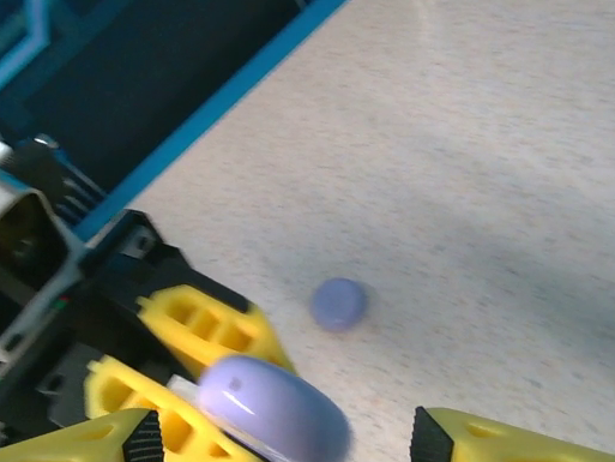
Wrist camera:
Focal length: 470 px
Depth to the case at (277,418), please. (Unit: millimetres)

123mm

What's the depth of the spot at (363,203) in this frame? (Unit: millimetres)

486mm

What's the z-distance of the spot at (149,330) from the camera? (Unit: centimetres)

16.8cm

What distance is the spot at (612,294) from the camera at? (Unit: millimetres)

346mm

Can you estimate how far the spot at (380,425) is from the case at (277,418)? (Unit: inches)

10.3in

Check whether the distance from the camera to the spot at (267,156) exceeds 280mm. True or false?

True

